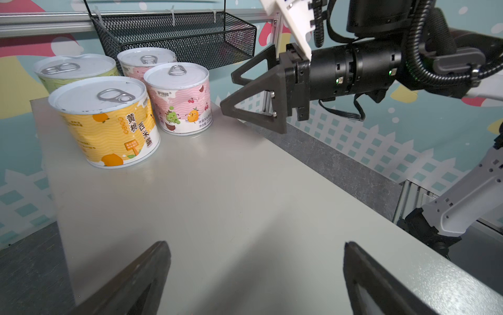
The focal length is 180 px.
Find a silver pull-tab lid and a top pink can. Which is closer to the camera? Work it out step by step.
Silver pull-tab lid: pixel (123, 97), depth ≈ 16.9 cm
Top pink can: pixel (137, 59), depth ≈ 24.2 cm
Compare the depths: 16.9 < 24.2
Closer to the camera: silver pull-tab lid
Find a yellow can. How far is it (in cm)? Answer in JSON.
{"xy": [103, 107], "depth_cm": 15.3}
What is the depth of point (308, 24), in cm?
19.2
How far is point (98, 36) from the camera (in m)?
0.388
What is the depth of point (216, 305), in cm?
11.2
